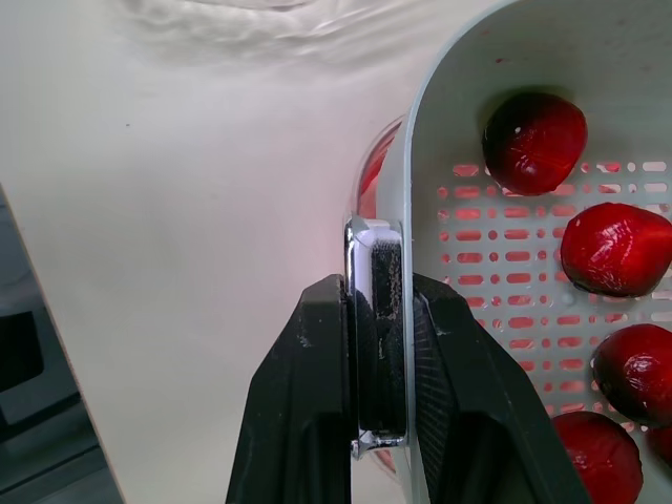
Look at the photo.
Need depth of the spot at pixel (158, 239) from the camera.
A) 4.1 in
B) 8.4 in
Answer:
B
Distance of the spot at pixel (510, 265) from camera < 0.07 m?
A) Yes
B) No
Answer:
B
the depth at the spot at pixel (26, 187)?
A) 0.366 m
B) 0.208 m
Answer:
B
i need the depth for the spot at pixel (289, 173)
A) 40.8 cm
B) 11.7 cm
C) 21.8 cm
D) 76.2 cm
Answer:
C
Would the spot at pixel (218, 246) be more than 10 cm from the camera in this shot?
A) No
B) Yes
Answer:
B
